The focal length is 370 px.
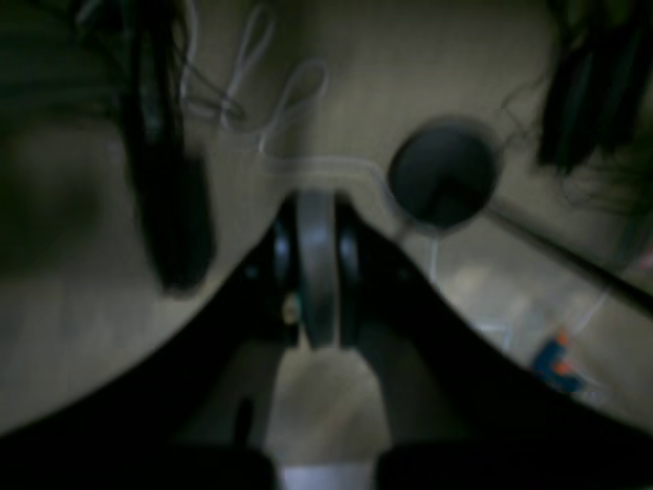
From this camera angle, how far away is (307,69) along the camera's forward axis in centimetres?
36.3

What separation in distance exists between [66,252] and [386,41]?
39.3 centimetres

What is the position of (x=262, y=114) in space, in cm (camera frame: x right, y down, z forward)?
(-6.4, -13.0, 37.2)

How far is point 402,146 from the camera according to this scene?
41.0cm

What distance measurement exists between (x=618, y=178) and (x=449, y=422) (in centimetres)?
56.5

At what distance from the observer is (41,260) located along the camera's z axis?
39.2 cm

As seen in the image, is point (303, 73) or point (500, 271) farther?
point (500, 271)

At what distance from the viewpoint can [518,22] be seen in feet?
1.243

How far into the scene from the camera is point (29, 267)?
393 millimetres

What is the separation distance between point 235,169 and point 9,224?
230mm

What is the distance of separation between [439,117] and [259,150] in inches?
7.79

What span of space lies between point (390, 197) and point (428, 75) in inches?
5.28

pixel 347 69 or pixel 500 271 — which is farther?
pixel 500 271

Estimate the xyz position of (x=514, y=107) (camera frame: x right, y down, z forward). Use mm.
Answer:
(211, -154, 415)

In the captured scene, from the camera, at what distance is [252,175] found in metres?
0.394

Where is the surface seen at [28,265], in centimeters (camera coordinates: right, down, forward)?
(-31.3, 2.2, 39.2)

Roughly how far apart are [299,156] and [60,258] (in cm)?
27.6

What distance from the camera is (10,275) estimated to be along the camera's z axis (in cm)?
39.2

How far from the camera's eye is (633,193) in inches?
19.27

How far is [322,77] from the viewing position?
0.367 meters

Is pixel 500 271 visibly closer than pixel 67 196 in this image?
No
